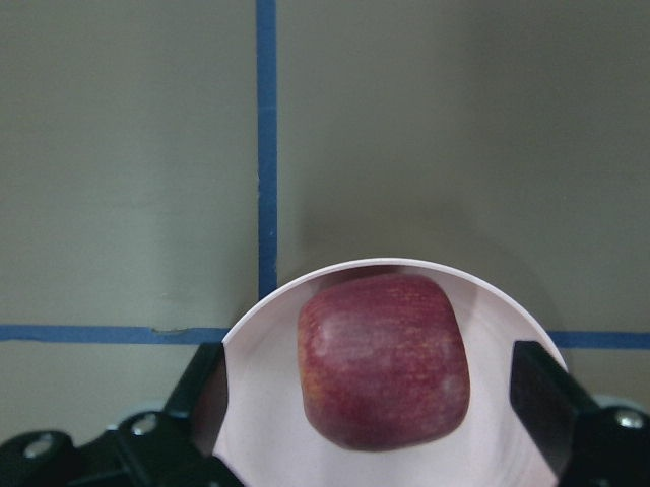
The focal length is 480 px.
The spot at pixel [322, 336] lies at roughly 188 millimeters from the camera.
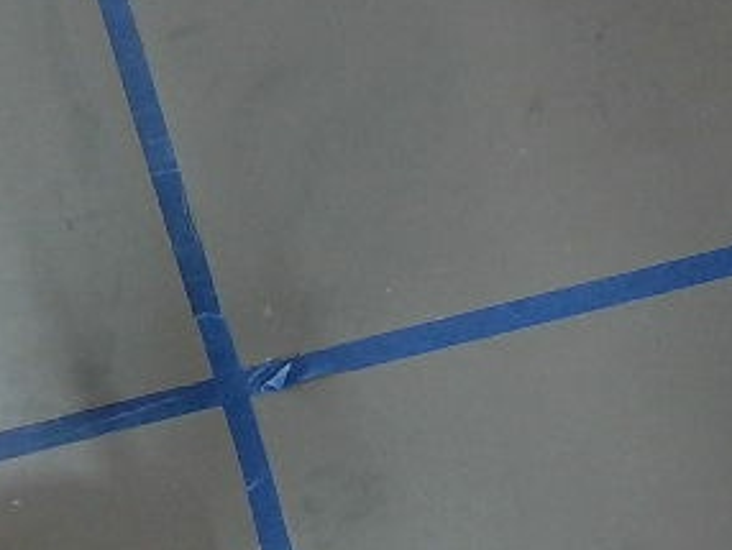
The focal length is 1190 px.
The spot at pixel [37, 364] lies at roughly 419 millimeters from the camera.
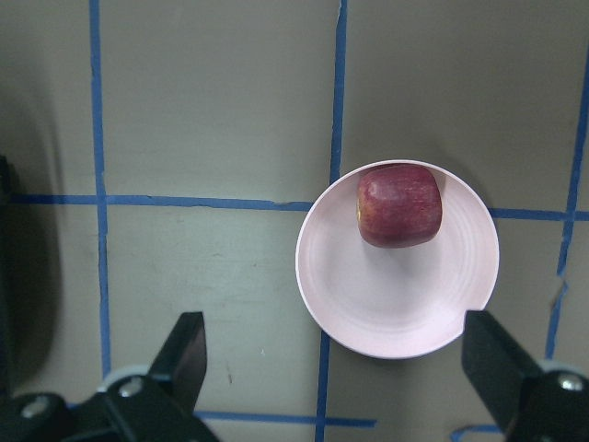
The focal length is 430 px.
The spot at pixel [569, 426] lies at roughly 82 millimeters from the camera.
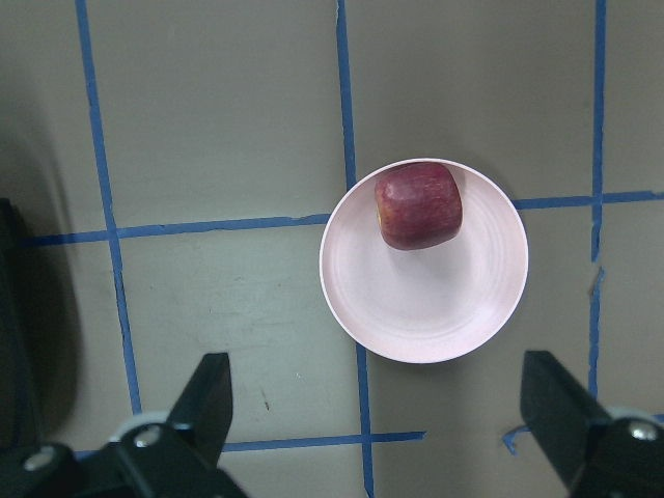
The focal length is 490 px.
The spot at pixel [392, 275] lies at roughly 483 millimeters from the camera.
